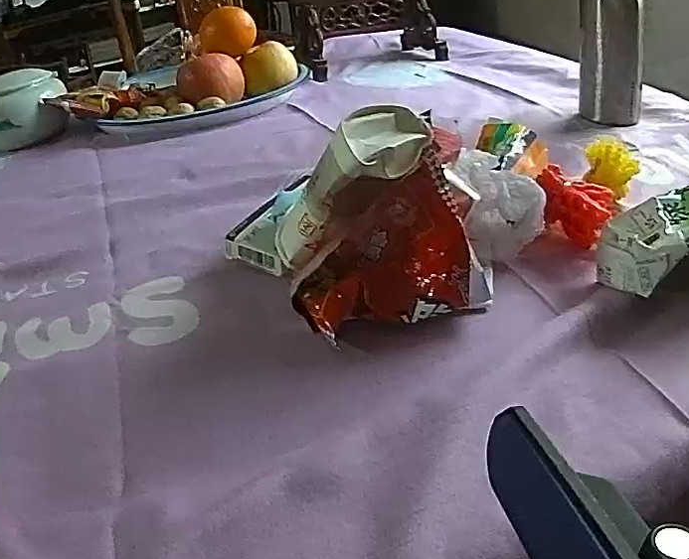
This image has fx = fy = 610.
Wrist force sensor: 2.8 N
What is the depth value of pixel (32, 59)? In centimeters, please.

354.5

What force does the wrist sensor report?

The wrist sensor reports a force of 2.8 N.

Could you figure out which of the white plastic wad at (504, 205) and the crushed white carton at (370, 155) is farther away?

white plastic wad

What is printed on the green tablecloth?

The tablecloth is purple, not green, and it has large pale letters printed on it.

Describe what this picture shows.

A table with a purple cloth holds a pile of crumpled wrappers and packaging, with a dish of fruit behind it and a dark piece of the gripper at the lower right.

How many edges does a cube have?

Twelve edges

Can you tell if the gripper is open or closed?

No, only part shows

